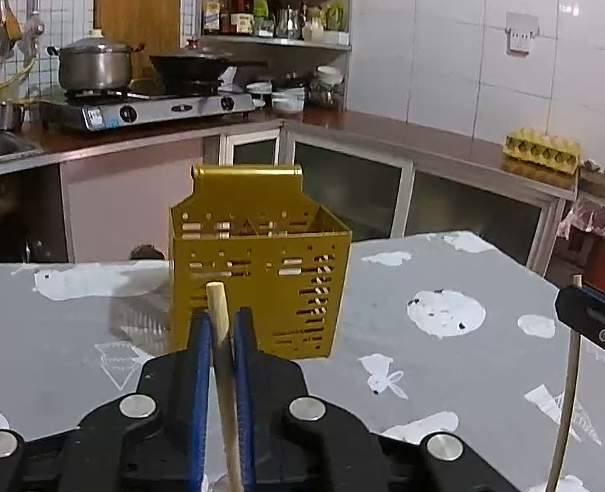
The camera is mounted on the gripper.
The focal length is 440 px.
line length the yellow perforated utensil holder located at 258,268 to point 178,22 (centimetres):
176.8
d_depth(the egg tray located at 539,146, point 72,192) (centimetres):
33.8
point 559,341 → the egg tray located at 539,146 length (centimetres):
116.8
